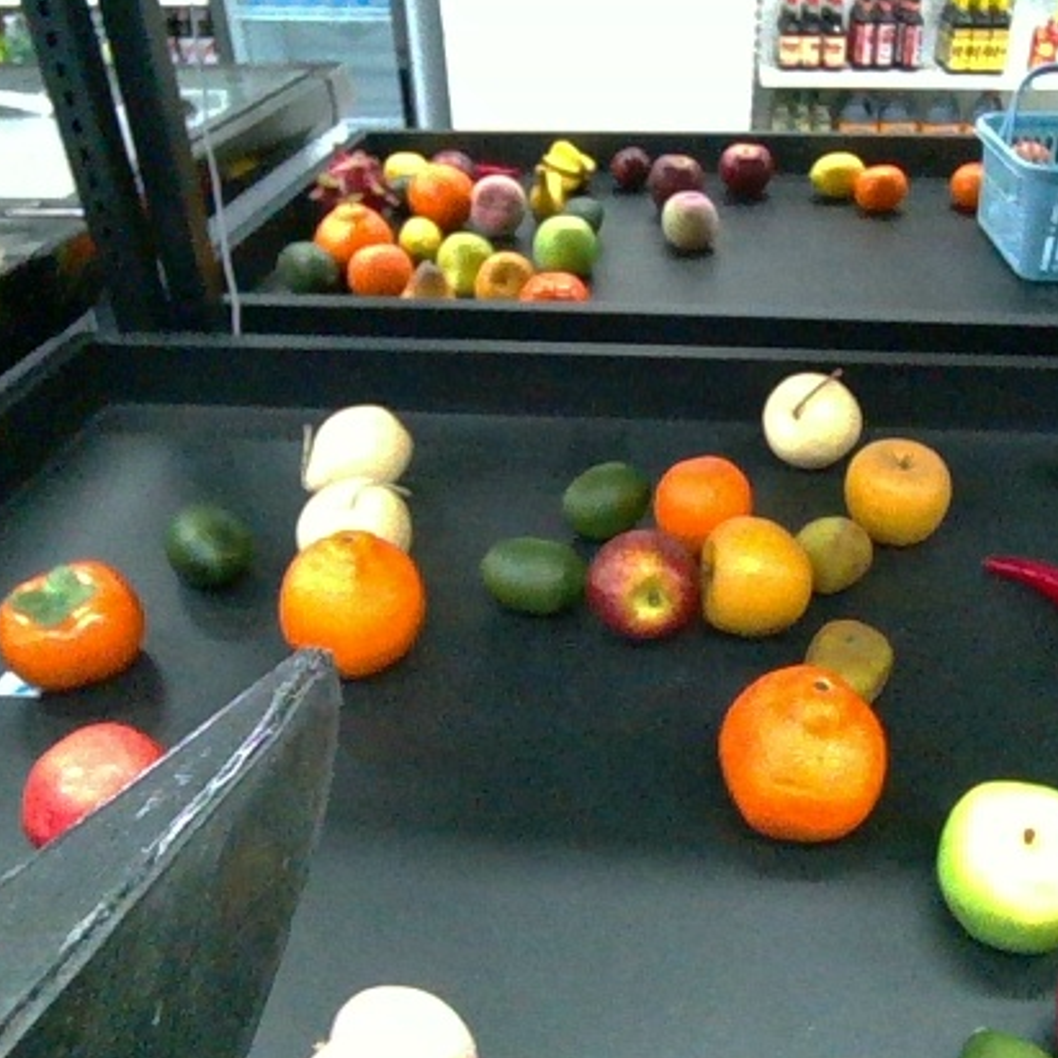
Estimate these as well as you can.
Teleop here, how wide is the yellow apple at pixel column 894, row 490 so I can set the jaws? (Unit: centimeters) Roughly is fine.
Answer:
Approximately 9 cm.
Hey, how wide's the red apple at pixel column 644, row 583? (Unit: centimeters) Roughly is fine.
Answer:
Approximately 8 cm.
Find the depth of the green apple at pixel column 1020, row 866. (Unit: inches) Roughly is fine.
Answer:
Approximately 21 in.
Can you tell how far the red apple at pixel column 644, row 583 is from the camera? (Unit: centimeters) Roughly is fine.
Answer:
Approximately 72 cm.
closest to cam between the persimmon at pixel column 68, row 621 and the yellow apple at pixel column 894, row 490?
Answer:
The persimmon.
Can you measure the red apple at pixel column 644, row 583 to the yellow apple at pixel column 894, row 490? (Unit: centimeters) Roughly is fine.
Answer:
Approximately 24 cm.
